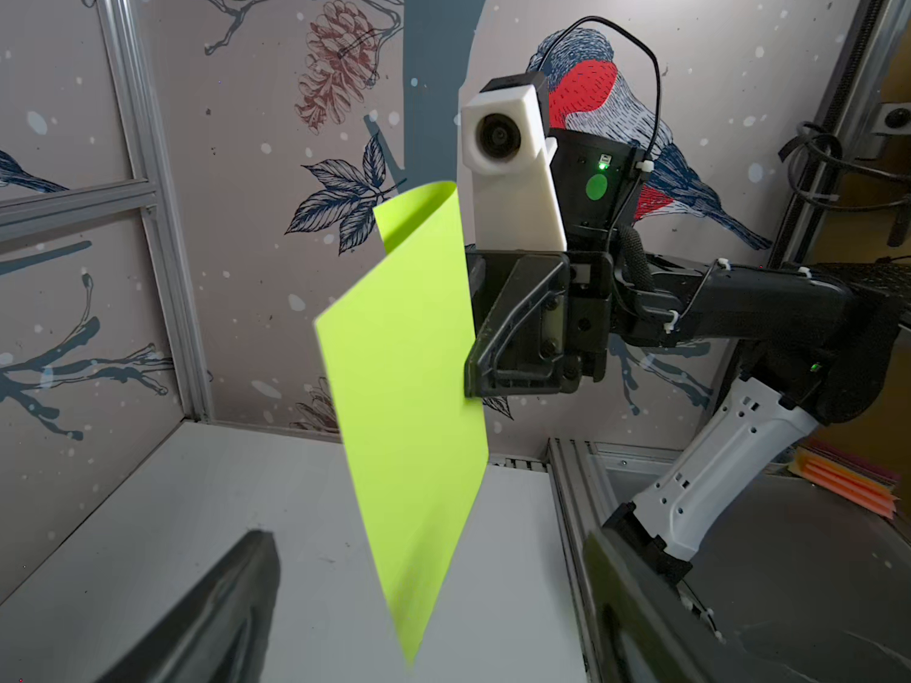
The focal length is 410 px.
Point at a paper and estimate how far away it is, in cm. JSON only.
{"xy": [409, 402], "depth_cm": 11.7}
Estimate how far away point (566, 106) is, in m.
0.59
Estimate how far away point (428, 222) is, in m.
0.12
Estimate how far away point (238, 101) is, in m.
0.63
